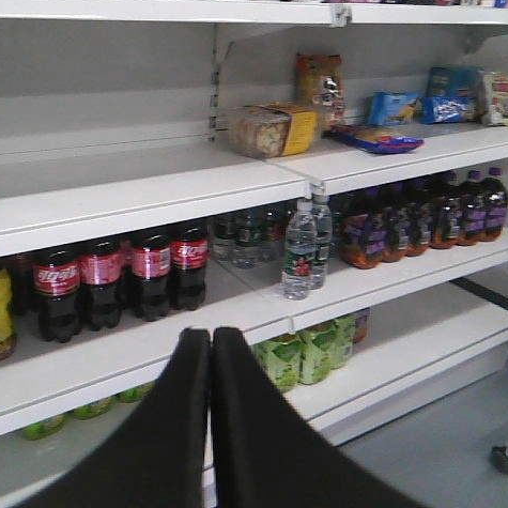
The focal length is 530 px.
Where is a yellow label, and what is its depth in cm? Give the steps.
Location: (304, 118)
Edges: (289, 104), (303, 151)
Span in pixels = sqrt((303 - 289)**2 + (151 - 104)**2) = 49 px
True span ~ 10.4 cm
Depth = focal length * true span / span in pixels = 530 * 10.4 / 49 = 112.5 cm
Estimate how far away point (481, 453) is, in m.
1.348
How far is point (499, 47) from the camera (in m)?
1.701
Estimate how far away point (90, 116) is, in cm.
107.2
